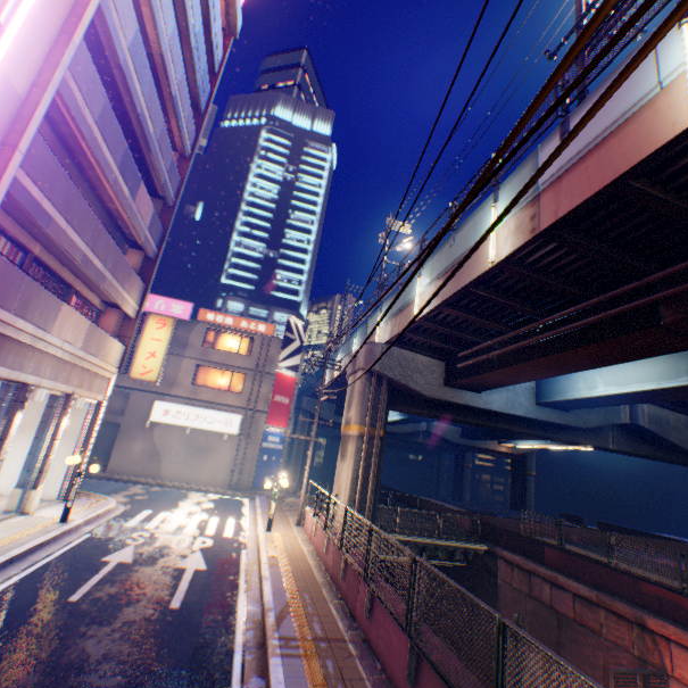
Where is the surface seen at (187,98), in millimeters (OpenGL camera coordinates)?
(-7751, 12117, -18019)

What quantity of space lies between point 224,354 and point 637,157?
1042 inches

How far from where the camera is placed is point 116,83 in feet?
43.1

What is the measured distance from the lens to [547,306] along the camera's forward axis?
12100mm

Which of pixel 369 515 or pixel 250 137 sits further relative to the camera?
pixel 250 137

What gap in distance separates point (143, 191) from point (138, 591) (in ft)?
47.8

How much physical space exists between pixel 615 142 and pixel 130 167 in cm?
1525

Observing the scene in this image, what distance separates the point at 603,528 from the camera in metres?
36.7

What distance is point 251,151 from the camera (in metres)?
65.0

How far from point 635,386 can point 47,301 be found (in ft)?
68.8

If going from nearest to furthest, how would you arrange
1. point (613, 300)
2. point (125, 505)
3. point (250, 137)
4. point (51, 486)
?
point (613, 300), point (51, 486), point (125, 505), point (250, 137)

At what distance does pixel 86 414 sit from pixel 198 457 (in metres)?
11.1

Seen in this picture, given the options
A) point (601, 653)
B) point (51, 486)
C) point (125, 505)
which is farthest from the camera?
point (125, 505)

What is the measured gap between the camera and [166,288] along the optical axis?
55726 millimetres

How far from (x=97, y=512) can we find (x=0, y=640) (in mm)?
9094

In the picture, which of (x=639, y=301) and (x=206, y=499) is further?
(x=206, y=499)

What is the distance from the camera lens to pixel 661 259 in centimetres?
903

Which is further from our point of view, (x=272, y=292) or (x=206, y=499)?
(x=272, y=292)

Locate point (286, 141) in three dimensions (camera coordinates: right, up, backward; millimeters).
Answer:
(-10722, 37300, -67251)

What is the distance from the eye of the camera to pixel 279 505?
73.3ft

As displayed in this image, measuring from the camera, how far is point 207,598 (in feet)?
29.3

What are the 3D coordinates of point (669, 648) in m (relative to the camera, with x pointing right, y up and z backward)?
(10.11, -9.48, -11.26)

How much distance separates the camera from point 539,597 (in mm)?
16141
